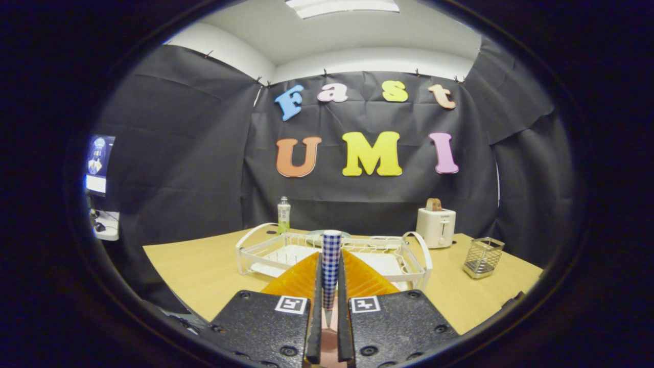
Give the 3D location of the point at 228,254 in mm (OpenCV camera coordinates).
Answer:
(-321, 237, 396)

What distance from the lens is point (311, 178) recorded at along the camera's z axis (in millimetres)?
983

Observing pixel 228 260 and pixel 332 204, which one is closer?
pixel 228 260

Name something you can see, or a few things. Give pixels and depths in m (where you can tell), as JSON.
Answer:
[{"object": "white toaster", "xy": [435, 227], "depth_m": 0.503}, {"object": "white wire dish rack", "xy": [277, 257]}, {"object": "wooden table", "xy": [205, 270]}, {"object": "spoon", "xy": [330, 270], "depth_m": 0.111}, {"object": "wire basket", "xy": [483, 257]}, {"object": "small bottle", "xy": [283, 215], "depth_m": 0.695}]

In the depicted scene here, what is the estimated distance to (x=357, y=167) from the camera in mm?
935

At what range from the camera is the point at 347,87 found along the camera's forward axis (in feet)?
3.285

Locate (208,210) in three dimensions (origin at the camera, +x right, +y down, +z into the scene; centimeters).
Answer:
(-73.8, 15.5, 77.7)

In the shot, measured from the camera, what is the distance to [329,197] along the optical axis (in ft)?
3.095

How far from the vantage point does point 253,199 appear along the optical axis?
1.025 m

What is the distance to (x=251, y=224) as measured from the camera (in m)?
1.020

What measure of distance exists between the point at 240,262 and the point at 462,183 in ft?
3.644

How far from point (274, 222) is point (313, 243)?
556 millimetres

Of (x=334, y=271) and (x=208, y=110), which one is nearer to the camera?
(x=334, y=271)

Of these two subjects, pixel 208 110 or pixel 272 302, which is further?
pixel 208 110

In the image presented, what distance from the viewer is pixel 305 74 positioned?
109.2 centimetres

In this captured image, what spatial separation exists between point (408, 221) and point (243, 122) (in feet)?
4.367

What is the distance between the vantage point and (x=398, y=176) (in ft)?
2.865

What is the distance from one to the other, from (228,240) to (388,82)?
1.490 metres
